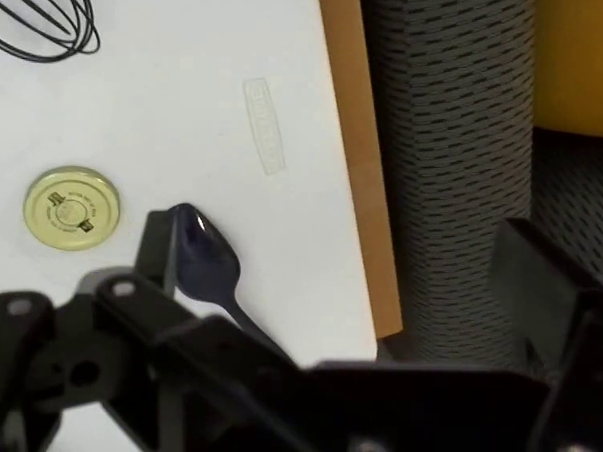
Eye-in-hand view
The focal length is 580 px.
Input: Turning the camera which way, left or right, would fail to move the gold lid toward the centre of the frame?
Output: right
Input: If the gripper is at the image centre, which way, right or left, must it move in the image to get away from the gold lid?
Output: right
